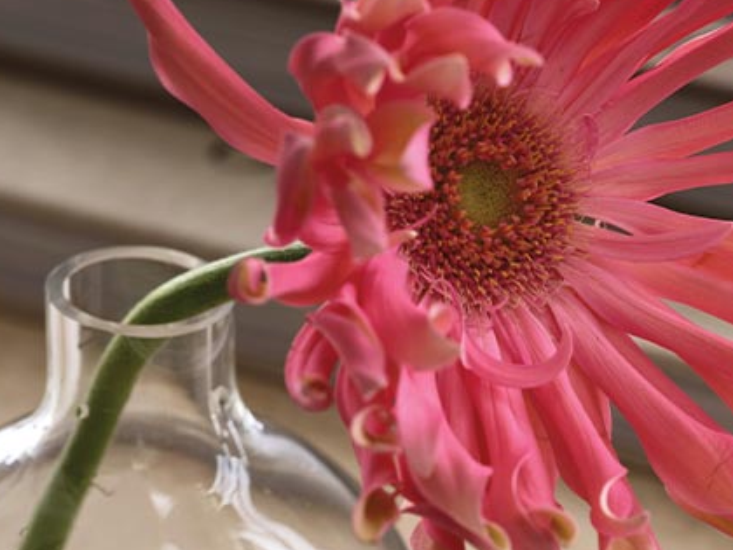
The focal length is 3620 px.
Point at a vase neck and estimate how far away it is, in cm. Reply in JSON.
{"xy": [103, 322], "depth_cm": 68.6}
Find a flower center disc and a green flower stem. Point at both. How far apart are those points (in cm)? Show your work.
Flower center disc: at (491, 205), depth ≈ 64.1 cm
Green flower stem: at (102, 430), depth ≈ 68.8 cm
Difference in the image plane ≈ 8.4 cm
Depth difference = 68.8 − 64.1 = 4.7 cm
Distance = √(difference in the image plane² + depth difference²) = √(8.4² + 4.7²) = 9.6 cm
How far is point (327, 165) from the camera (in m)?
0.58
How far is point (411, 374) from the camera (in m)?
0.61
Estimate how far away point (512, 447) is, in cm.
62.8
